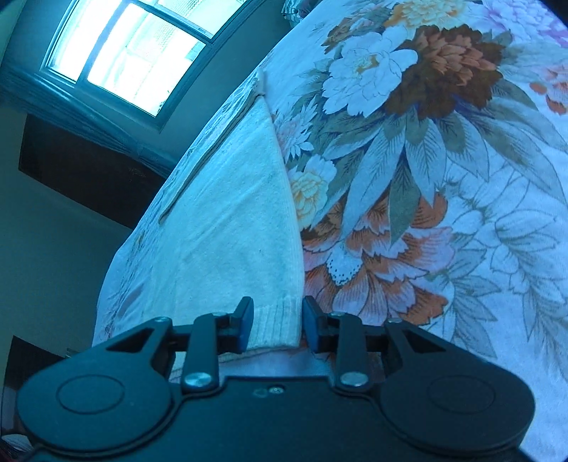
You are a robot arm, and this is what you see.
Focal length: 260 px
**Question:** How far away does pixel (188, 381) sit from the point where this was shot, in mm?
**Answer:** 55 millimetres.

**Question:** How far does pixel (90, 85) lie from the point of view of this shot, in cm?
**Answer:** It's about 157.5 centimetres away.

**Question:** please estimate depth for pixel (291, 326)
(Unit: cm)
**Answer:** 14.9 centimetres or so.

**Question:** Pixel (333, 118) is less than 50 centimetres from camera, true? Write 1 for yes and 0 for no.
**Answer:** 1

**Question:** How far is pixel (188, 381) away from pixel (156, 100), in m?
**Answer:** About 2.501 metres.

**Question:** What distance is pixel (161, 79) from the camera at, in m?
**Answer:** The camera is 1.800 metres from pixel (161, 79).

